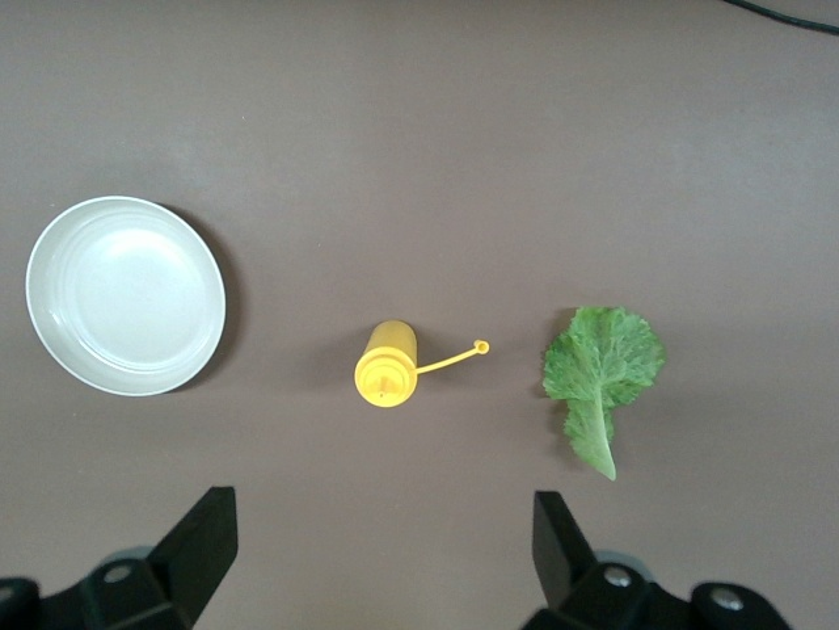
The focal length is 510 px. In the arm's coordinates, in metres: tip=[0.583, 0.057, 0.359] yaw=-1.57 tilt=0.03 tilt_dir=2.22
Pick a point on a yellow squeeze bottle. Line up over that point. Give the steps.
Yellow squeeze bottle: pixel (386, 370)
Spot straight below the gripper: (417, 328)
Gap right in the image ≈ -0.020 m
Gap up in the image ≈ -0.008 m
Image right, in the arm's axes = (cos(yaw), sin(yaw)) = (cos(-1.57), sin(-1.57)) = (0.001, -1.000)
Image up, in the arm's axes = (-sin(yaw), cos(yaw)) = (1.000, 0.001)
Move = gap right × image right + gap up × image up = -0.020 × (0.001, -1.000) + (-0.008) × (1.000, 0.001) = (-0.008, 0.020) m
Target = tip + move = (0.583, 0.057) + (-0.008, 0.020) = (0.575, 0.077) m
Distance to move = √((-0.008)² + 0.020²) = 0.022 m
Lined up before moving (within 0.02 m)? 0.022 ≥ 0.02, so no
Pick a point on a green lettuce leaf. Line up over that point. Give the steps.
Green lettuce leaf: pixel (607, 357)
Spot straight below the gripper: (417, 328)
Gap right in the image ≈ 0.189 m
Gap up in the image ≈ -0.029 m
Image right, in the arm's axes = (cos(yaw), sin(yaw)) = (cos(-1.57), sin(-1.57)) = (0.001, -1.000)
Image up, in the arm's axes = (-sin(yaw), cos(yaw)) = (1.000, 0.001)
Move = gap right × image right + gap up × image up = 0.189 × (0.001, -1.000) + (-0.029) × (1.000, 0.001) = (-0.029, -0.189) m
Target = tip + move = (0.583, 0.057) + (-0.029, -0.189) = (0.554, -0.132) m
Distance to move = √((-0.029)² + (-0.189)²) = 0.191 m
Lined up before moving (within 0.02 m)? 0.191 ≥ 0.02, so no
